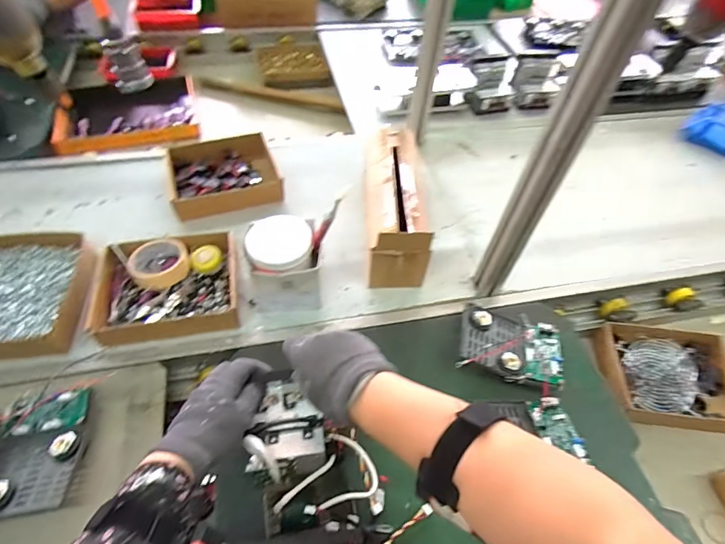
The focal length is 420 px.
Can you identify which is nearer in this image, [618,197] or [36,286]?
[36,286]

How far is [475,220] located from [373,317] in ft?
1.029

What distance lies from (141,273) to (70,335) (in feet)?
0.484

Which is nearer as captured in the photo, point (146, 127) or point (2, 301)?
point (2, 301)

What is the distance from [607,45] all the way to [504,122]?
736mm

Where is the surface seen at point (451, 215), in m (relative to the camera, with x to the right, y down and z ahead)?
(0.183, -0.116, 0.868)

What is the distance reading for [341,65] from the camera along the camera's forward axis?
1.289 meters

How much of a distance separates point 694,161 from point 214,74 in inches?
58.46

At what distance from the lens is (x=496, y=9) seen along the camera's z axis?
65.93 inches

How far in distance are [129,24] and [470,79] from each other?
3.910 feet

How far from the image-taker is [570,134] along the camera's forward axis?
0.492 meters

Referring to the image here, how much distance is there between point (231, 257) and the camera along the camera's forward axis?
71.1 centimetres

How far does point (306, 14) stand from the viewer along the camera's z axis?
1.605 meters

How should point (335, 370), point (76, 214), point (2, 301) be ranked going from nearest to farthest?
point (335, 370) < point (2, 301) < point (76, 214)

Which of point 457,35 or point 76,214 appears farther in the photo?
point 457,35

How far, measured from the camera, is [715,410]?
733 millimetres

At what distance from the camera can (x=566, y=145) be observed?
1.650ft

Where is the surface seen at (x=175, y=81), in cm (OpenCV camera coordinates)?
(-65.3, -66.1, 145.6)

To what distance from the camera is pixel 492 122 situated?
44.32 inches

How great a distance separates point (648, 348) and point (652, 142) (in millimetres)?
699

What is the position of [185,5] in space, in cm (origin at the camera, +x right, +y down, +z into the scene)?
(-60.2, -90.4, 142.7)

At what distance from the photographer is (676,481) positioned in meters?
0.672

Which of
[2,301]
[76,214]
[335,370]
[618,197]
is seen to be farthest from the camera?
[618,197]
